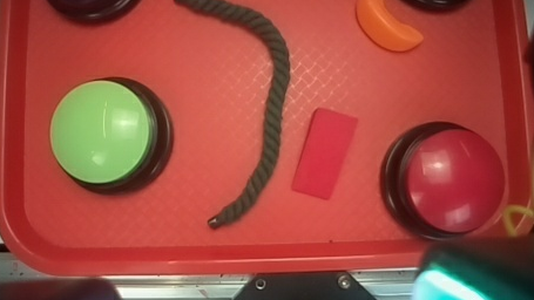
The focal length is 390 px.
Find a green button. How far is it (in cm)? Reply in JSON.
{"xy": [103, 133], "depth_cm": 25.0}
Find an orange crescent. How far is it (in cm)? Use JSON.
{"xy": [385, 22], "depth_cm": 28.5}
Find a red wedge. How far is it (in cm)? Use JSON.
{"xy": [324, 152], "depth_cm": 27.4}
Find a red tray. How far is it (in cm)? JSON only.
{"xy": [22, 218], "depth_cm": 27.4}
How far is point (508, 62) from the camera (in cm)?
29.5
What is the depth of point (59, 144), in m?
0.249
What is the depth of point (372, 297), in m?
0.269
